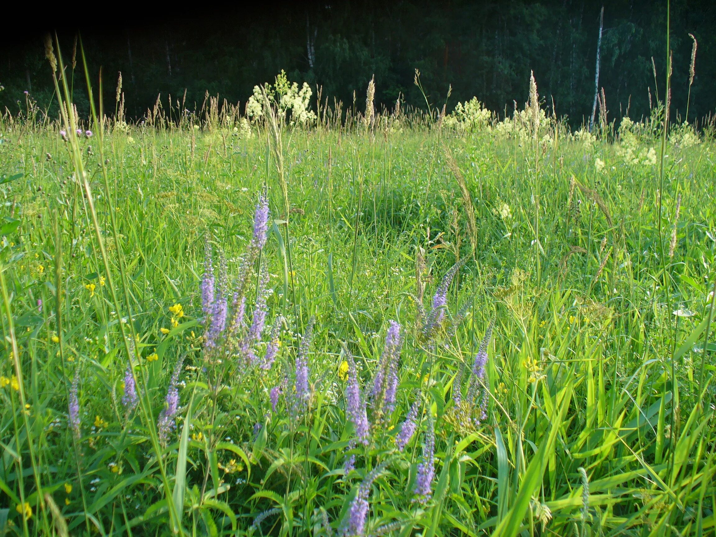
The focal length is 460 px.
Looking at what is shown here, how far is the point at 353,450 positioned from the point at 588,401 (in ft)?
2.31

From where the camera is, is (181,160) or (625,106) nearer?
(181,160)

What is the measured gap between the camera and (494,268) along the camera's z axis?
89.7 inches

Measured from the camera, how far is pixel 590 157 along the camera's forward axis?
4.49 meters

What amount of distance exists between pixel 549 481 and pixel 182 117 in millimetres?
4959

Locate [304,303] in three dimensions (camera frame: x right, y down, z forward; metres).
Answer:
(-0.22, 0.14, 1.87)

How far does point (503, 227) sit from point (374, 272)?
4.00 ft

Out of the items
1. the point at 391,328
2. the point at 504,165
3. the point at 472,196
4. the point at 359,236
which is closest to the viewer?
the point at 391,328

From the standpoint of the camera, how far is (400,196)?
358 cm

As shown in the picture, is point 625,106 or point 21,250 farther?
point 625,106

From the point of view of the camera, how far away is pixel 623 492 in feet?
3.31

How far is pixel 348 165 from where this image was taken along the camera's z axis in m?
4.11

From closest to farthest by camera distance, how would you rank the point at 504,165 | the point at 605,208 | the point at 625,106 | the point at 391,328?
the point at 391,328 < the point at 605,208 < the point at 504,165 < the point at 625,106

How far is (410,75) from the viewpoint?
69.9ft

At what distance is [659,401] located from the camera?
1.29m

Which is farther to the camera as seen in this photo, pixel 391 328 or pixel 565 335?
pixel 565 335

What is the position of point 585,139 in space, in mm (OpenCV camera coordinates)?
(2479, -1403, 4984)

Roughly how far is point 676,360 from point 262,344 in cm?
124

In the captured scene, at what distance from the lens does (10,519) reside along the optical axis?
0.87 metres

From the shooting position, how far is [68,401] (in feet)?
2.90

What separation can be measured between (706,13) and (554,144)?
92.8 feet

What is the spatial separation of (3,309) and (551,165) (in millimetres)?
3860

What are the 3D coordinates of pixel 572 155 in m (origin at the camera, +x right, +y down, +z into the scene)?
(2.30, -1.22, 4.90)
